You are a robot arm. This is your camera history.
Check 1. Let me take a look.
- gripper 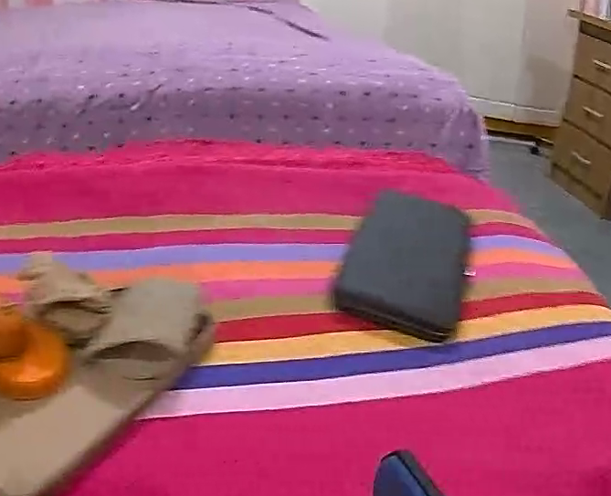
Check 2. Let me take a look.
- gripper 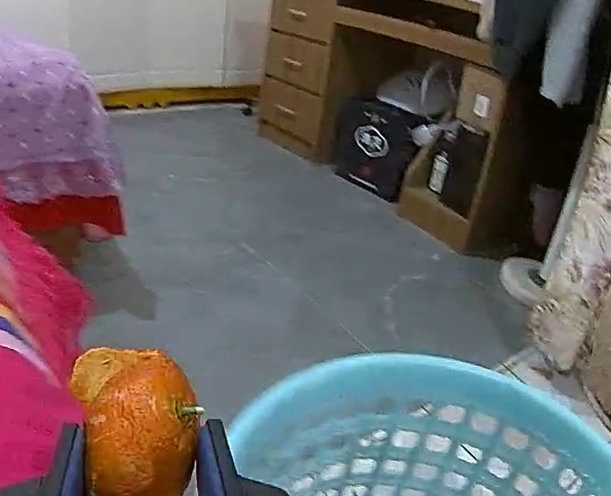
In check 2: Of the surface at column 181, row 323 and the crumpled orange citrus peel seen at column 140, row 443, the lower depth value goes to the crumpled orange citrus peel seen at column 140, row 443.
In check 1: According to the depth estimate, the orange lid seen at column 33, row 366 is 23.4 centimetres from the camera.
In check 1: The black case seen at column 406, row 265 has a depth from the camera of 35.9 centimetres.
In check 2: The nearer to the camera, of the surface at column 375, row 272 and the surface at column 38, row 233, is the surface at column 38, row 233.
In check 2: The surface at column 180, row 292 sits 126.1 centimetres from the camera.
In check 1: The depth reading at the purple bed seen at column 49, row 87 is 90.9 centimetres.
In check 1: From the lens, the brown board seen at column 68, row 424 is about 22.3 centimetres away.
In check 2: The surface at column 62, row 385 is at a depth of 32.5 centimetres.
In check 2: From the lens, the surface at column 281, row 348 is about 115.0 centimetres away.
